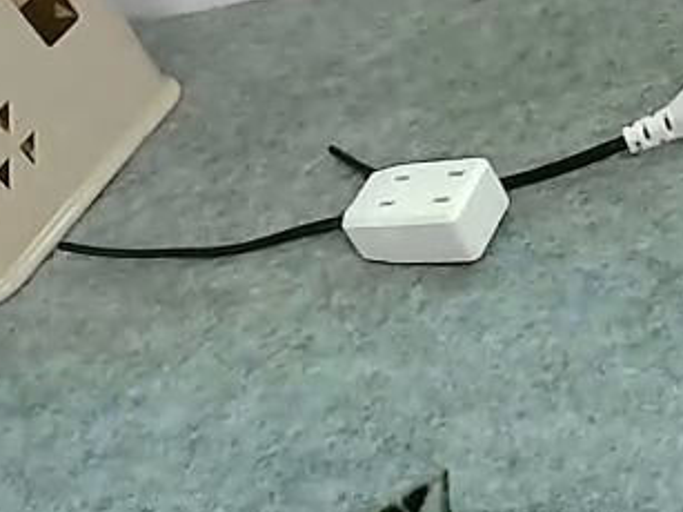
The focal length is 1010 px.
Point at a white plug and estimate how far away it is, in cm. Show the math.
Pixel: (437, 210)
Edges: (343, 217), (505, 208)
Span in the image = √((505 - 343)² + (217 - 208)²) = 162 px
Physical span ≈ 4.9 cm
Depth = focal length × physical span / span in the image = 1010 × 4.9 / 162 = 30.5 cm
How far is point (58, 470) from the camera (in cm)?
29.3
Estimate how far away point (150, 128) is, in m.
0.438
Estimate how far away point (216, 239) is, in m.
0.358
